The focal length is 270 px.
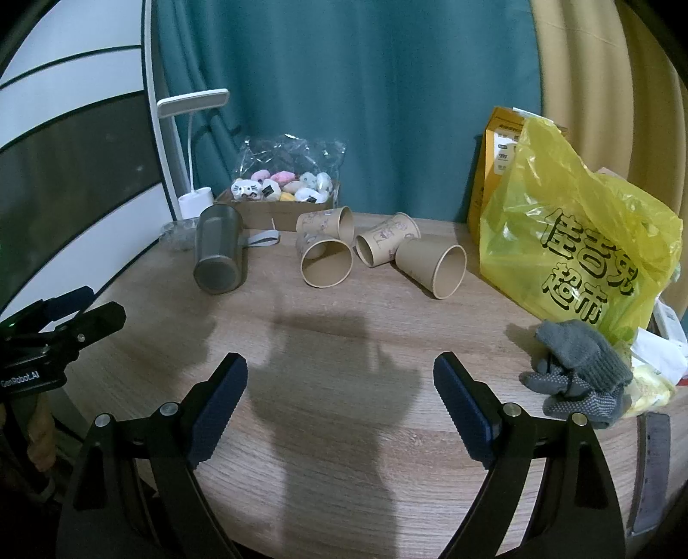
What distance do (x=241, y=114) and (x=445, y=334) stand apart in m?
0.59

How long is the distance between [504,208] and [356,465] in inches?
13.97

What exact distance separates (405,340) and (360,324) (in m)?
0.06

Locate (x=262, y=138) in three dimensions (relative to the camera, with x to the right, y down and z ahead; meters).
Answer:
(-0.167, -0.308, 0.480)

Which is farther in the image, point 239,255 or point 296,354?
point 239,255

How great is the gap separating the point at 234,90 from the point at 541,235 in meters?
0.64

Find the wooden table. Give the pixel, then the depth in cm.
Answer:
(344, 387), 24.8 cm

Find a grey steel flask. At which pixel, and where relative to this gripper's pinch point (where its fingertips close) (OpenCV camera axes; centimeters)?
(217, 254), offset (-16.8, -7.8, 19.9)

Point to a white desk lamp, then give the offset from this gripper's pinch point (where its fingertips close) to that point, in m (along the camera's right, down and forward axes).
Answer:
[194,103], offset (-0.287, -0.388, 0.235)

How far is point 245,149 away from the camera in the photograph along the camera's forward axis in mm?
491

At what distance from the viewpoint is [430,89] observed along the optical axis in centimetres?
35.6

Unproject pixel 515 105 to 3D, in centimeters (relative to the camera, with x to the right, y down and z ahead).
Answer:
(32.9, -33.9, 33.2)

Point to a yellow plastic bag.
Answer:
(576, 241)

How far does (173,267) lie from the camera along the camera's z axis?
43.2 cm

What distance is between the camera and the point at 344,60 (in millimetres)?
374

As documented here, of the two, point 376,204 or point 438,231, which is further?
point 376,204

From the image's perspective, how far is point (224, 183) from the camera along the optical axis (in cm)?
57.4

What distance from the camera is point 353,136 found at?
488mm

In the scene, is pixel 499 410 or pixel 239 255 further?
pixel 239 255

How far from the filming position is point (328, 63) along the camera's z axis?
1.249 feet

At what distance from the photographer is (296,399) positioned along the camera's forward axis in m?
0.24
